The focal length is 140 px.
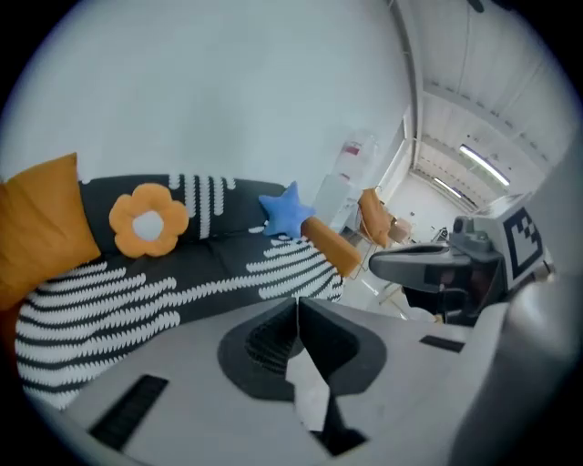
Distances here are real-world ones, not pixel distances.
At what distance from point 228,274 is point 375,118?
1780 mm

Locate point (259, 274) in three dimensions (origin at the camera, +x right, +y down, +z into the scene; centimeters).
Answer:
(-15.3, 18.5, 58.3)

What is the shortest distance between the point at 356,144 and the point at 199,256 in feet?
4.24

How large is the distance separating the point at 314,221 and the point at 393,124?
1802mm

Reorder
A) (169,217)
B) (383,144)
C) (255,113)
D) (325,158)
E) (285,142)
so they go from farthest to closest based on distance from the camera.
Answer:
1. (383,144)
2. (325,158)
3. (285,142)
4. (255,113)
5. (169,217)

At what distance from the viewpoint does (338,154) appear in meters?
1.05

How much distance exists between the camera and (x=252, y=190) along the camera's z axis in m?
0.71

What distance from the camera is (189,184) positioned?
0.49 metres

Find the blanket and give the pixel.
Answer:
(137, 292)

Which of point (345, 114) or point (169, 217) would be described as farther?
point (345, 114)

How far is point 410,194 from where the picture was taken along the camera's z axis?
3.99m

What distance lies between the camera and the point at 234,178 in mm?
637

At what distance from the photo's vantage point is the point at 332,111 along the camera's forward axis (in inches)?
28.89

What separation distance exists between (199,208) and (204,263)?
24.5 cm

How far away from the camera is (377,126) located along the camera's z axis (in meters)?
1.13

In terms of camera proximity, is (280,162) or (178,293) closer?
(178,293)

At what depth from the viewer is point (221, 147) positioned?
52.6 cm

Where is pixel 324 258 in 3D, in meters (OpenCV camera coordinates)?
(0.193, 0.161, 0.850)
